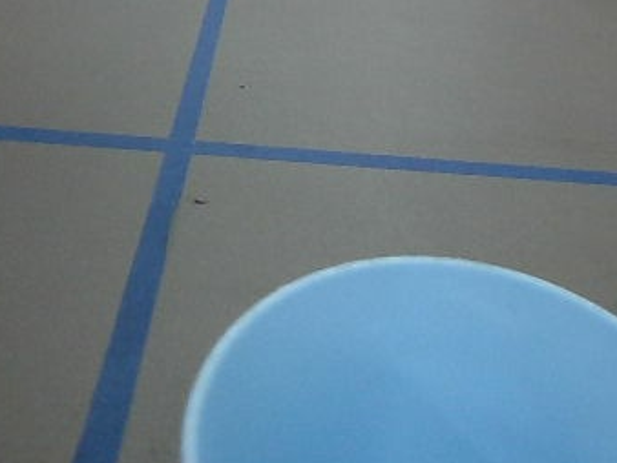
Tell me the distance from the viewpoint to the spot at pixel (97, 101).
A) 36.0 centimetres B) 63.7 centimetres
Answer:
A
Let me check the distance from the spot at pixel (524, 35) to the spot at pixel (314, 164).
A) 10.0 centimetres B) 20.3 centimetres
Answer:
B
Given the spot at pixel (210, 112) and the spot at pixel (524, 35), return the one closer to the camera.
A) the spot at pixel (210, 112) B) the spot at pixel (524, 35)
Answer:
A
